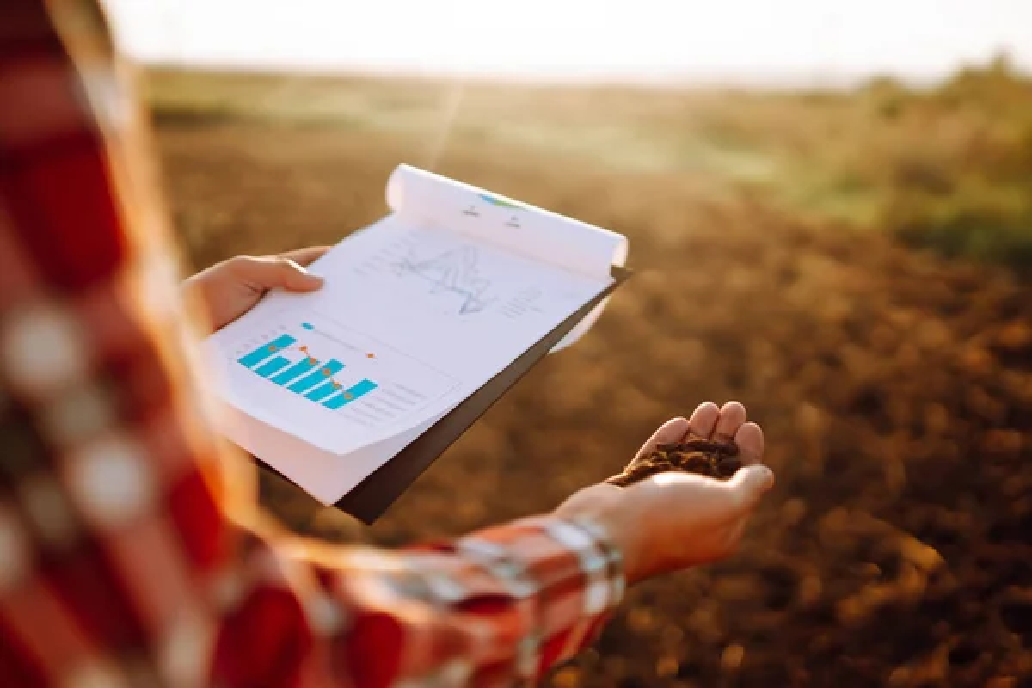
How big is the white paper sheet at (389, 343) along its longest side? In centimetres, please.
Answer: Approx. 31.3 cm.
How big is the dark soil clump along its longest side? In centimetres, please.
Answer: Approx. 8.7 cm.
